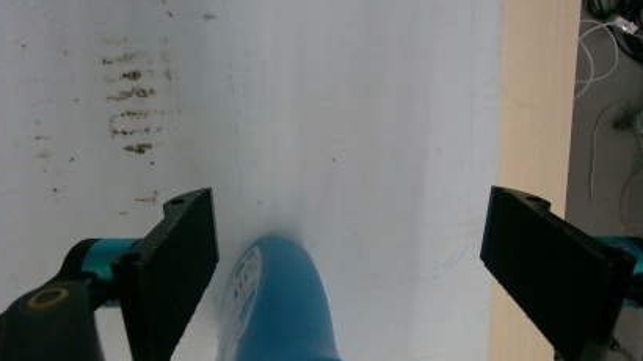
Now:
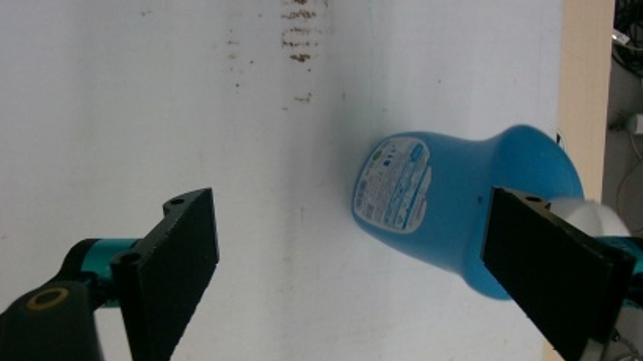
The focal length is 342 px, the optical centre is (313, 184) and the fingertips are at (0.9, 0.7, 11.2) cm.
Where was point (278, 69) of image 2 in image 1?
[109, 166]
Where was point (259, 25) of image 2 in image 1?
[77, 113]
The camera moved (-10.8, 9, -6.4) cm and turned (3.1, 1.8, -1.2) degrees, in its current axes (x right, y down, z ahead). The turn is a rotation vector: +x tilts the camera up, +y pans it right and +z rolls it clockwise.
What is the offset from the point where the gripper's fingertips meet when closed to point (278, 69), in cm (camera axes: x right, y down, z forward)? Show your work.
Same point in image 1: (109, 166)
Lens distortion: small
Corrected for the turn = (109, 166) rotated by (-3.1, -1.8, 1.2) degrees = (95, 180)
Parallax in x = 95 - 278 = -183 px
Pixels from centre = 95 - 313 = -218 px
Depth = (focal length · move right - pixels from centre · move ahead) / parallax = (342 · (-10.8) - (-218) · (-6.4)) / (-183) = (-3693.6 - 1395.2) / (-183) = -5088.8 / (-183) = 27.8 cm
Right of the camera = (x - centre x) · depth / focal length = (278 - 313) · 27.8 / 342 = -2.8 cm
Down from the camera = (y - centre y) · depth / focal length = (69 - 184) · 27.8 / 342 = -9.3 cm
Offset = (right, down, depth) - fingertips = (-2.8, -9.3, 27.8) - (0.9, 0.7, 11.2) = (-3.7, -10.0, 16.6) cm
Between the fingers? no
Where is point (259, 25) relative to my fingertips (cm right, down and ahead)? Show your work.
Same point in image 1: (77, 113)
Lens distortion: small
Corrected for the turn = (77, 113) rotated by (-3.1, -1.8, 1.2) degrees = (65, 126)
Parallax in x = 65 - 259 = -194 px
Pixels from centre = 65 - 313 = -248 px
Depth = (focal length · move right - pixels from centre · move ahead) / parallax = (342 · (-10.8) - (-248) · (-6.4)) / (-194) = (-3693.6 - 1587.2) / (-194) = -5280.8 / (-194) = 27.2 cm
Right of the camera = (x - centre x) · depth / focal length = (259 - 313) · 27.2 / 342 = -4.3 cm
Down from the camera = (y - centre y) · depth / focal length = (25 - 184) · 27.2 / 342 = -12.6 cm
Offset = (right, down, depth) - fingertips = (-4.3, -12.6, 27.2) - (0.9, 0.7, 11.2) = (-5.2, -13.3, 16.0) cm
Between the fingers? no
